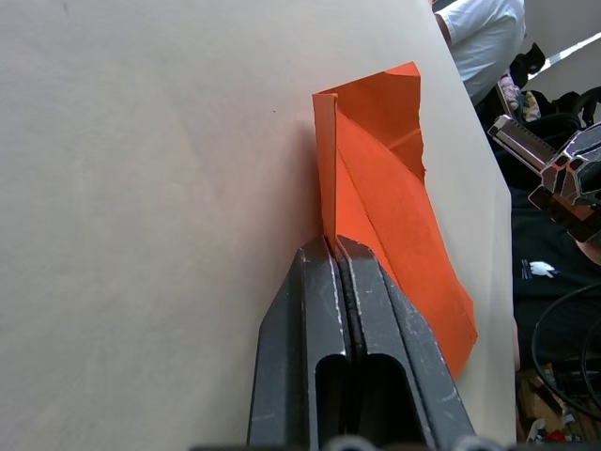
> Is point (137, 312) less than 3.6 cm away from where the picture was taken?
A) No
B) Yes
A) No
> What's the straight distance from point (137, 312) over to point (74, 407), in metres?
0.018 m.
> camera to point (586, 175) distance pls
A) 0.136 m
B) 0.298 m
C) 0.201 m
A) 0.136 m
